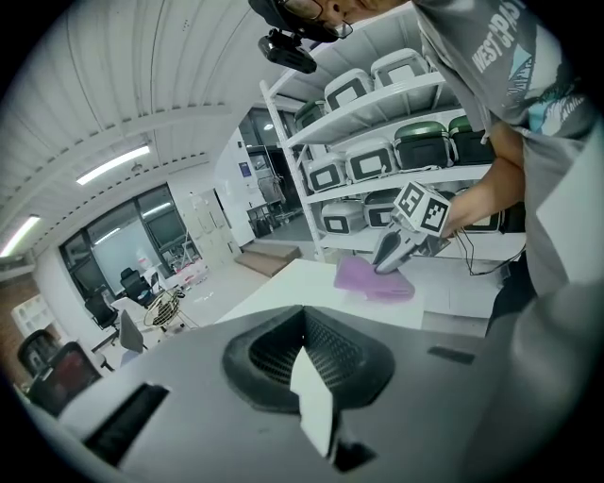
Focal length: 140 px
Of point (x=249, y=211) and the cloth @ (x=367, y=280), the one with the larger depth is point (x=249, y=211).
Out of point (x=276, y=297) and point (x=200, y=286), the one further from the camera is point (x=200, y=286).
The distance separating point (x=249, y=211) and the cloth @ (x=367, y=280) is roughly 3.96 meters.
The camera's distance to point (x=217, y=134) comes out to 2.40 meters.
Point (x=194, y=182) has a depth from the camera of 3.00 meters.
Seen from the camera, point (x=255, y=214) lies at a depth of 3.95 meters.
The range from the camera to point (x=373, y=184) is 0.69 meters.
The 3D distance between point (x=255, y=214) and point (x=217, y=134) comes to 2.25 meters.
